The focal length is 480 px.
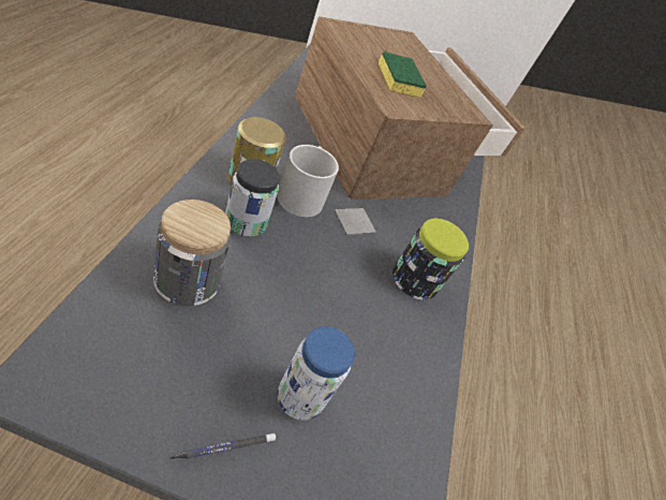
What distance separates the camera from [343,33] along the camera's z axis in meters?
0.917

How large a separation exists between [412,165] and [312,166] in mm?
183

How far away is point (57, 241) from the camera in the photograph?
1.475 m

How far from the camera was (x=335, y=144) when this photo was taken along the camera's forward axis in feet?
2.979

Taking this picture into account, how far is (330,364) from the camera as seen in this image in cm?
49.6

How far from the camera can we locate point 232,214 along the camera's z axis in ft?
2.333

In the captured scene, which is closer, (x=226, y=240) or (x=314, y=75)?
(x=226, y=240)

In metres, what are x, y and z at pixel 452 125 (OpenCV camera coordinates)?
(0.203, -0.213, 0.822)

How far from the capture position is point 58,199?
1.581 metres

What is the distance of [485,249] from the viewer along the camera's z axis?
2.129 m

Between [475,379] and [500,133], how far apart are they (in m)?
0.989

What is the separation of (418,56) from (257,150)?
43.8 cm

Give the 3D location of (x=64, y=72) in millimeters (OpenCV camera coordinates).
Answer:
(-1114, -738, 2016)

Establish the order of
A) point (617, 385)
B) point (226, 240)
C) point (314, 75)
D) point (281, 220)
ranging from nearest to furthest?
point (226, 240), point (281, 220), point (314, 75), point (617, 385)

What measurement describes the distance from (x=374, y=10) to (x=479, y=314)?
116.7cm

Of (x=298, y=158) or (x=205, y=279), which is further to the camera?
(x=298, y=158)

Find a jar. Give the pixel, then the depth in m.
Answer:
[191,252], 0.550 m

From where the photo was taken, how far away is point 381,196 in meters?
0.906

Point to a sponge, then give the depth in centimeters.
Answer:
(401,74), 82.1 centimeters

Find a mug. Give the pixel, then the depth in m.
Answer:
[304,187], 0.762 m
